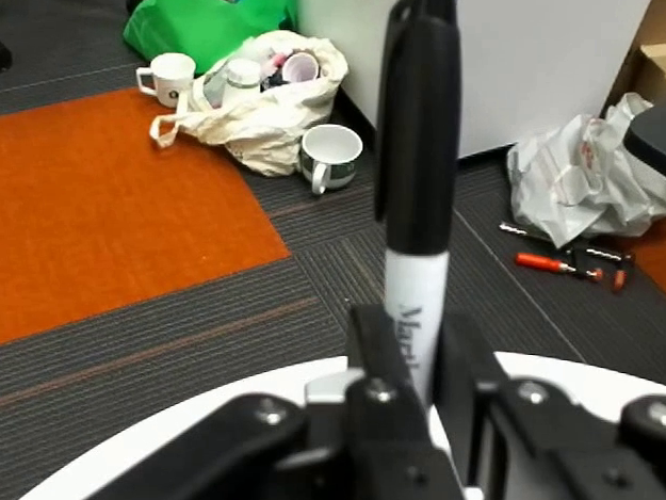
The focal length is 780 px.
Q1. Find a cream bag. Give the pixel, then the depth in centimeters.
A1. (260, 131), 148 centimeters

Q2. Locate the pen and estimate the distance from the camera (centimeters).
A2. (420, 142), 16 centimeters

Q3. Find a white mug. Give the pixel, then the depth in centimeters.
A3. (172, 78), 157 centimeters

